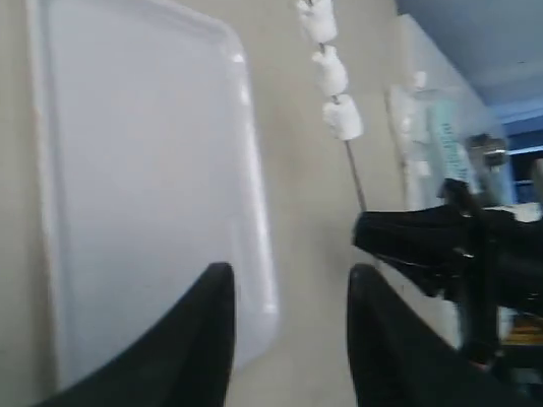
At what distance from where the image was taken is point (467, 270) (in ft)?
1.13

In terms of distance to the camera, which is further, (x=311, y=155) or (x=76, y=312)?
(x=311, y=155)

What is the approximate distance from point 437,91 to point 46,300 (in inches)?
30.76

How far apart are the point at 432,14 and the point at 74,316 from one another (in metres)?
1.12

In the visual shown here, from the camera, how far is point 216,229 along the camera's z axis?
360mm

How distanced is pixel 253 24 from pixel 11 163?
0.28 m

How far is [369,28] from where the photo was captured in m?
0.76

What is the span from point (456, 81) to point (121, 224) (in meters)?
1.17

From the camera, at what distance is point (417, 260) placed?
1.172ft

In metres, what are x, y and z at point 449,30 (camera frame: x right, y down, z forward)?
(0.451, -0.436, 1.228)

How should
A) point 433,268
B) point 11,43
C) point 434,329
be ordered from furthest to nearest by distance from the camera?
point 434,329, point 433,268, point 11,43

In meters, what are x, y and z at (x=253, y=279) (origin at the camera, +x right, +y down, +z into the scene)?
(-0.014, 0.058, 0.392)

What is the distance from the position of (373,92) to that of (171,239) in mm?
493

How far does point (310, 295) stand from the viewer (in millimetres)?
470

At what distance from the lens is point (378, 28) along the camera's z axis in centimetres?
80.3

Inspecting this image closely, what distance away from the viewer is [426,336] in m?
0.09

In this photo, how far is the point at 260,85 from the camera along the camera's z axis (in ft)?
1.46

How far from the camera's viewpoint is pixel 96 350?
0.878 ft

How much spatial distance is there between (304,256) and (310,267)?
0.01m

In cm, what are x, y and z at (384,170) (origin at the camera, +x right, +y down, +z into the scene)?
(16.2, -4.8, 70.7)

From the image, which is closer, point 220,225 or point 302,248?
point 220,225

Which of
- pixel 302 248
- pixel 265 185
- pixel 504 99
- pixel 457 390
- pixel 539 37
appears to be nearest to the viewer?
pixel 457 390
